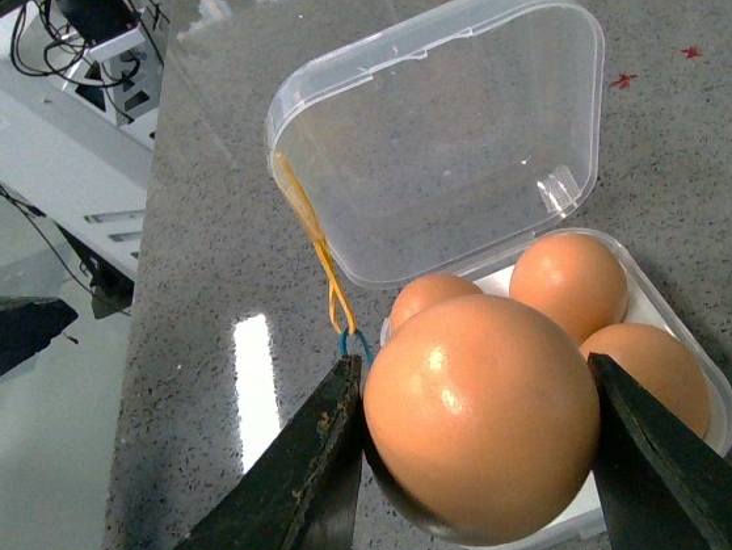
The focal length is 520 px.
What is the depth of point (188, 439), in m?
0.24
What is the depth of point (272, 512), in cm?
6.2
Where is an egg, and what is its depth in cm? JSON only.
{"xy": [482, 414], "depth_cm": 7.7}
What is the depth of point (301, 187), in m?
0.16
